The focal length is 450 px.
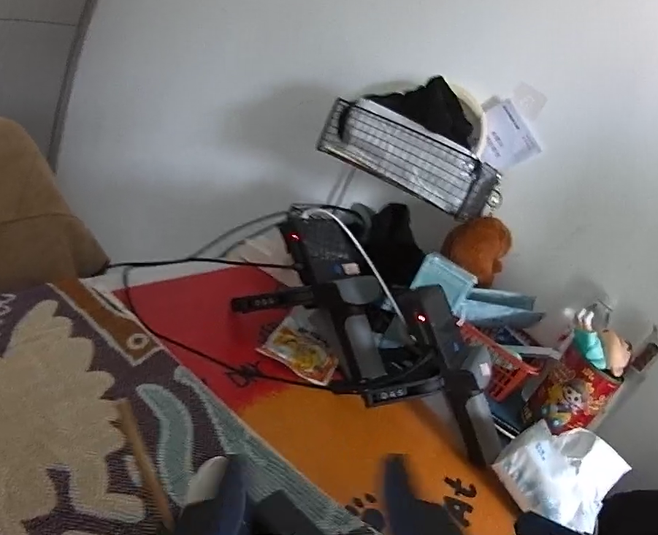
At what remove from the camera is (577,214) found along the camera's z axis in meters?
0.644

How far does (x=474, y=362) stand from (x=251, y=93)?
0.777 meters

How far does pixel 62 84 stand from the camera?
136.8 centimetres

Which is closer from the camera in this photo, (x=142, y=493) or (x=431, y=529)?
(x=431, y=529)

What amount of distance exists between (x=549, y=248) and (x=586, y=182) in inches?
5.02

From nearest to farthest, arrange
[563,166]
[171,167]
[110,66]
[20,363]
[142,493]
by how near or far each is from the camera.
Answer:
[142,493]
[20,363]
[563,166]
[171,167]
[110,66]

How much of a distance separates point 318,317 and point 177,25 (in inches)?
38.62

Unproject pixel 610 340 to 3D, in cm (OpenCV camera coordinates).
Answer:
(38.9, 8.3, 52.6)

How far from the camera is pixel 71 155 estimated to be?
1.422 meters

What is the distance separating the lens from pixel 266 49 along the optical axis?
3.018ft

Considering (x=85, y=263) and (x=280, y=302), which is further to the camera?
(x=85, y=263)

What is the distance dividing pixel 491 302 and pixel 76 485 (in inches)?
23.36

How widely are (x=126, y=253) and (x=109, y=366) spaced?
997mm

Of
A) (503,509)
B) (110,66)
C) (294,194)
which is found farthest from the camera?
(110,66)

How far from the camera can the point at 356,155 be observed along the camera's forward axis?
26.68 inches

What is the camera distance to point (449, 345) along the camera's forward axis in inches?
18.17

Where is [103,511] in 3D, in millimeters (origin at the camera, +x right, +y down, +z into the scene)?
(-160, 164, 252)

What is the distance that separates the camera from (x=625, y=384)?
0.614 m

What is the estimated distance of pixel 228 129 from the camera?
3.298 ft

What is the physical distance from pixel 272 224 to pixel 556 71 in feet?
2.121

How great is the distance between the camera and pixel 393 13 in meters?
0.761

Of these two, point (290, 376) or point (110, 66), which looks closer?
point (290, 376)

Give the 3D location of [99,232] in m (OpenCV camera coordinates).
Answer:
(-0.752, -0.141, 1.355)
